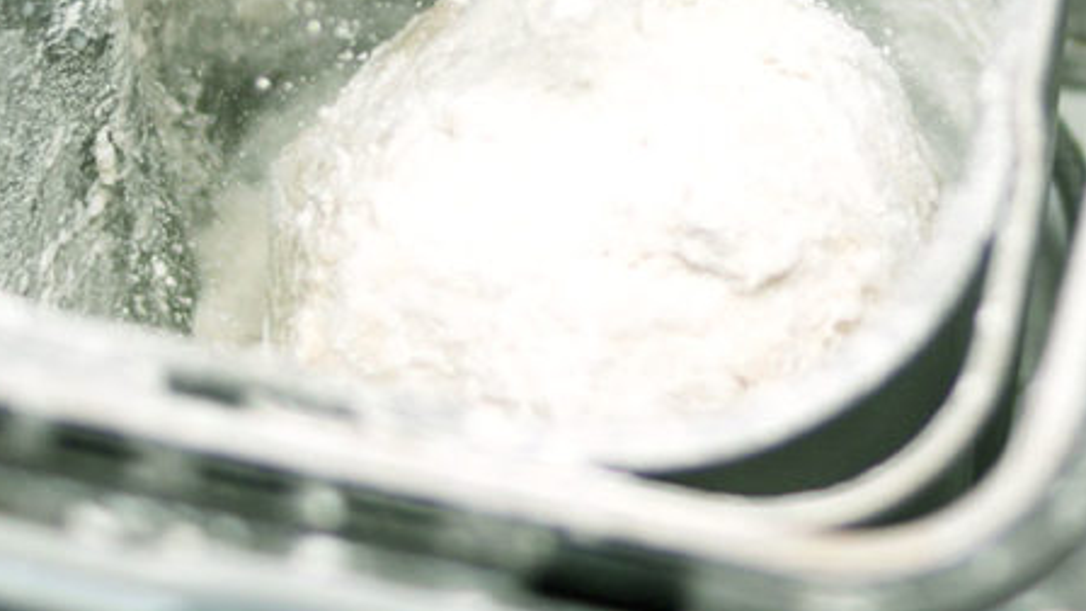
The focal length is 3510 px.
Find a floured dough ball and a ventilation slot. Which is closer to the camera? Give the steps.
Floured dough ball: at (597, 197), depth ≈ 62.8 cm
Ventilation slot: at (614, 583), depth ≈ 46.0 cm
Depths: 46.0 < 62.8
Closer: ventilation slot
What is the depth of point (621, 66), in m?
0.653
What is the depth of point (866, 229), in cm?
62.3
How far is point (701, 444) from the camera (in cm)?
47.7
